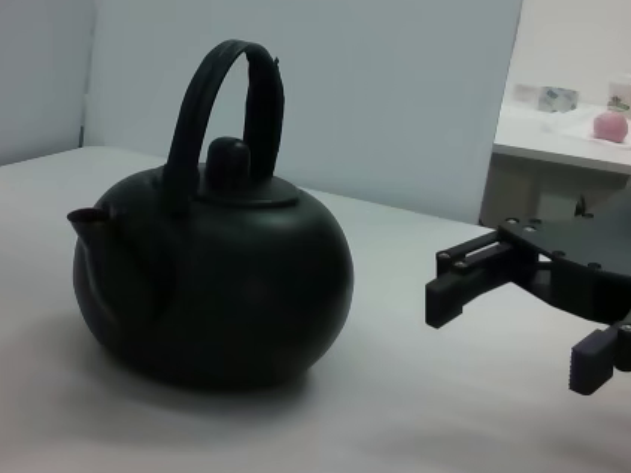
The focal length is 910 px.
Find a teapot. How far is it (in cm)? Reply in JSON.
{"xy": [215, 269], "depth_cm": 38.0}
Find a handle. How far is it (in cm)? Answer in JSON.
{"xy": [264, 93], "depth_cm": 44.4}
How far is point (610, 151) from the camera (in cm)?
177.1
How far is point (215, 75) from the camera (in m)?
0.401
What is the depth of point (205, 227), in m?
0.386
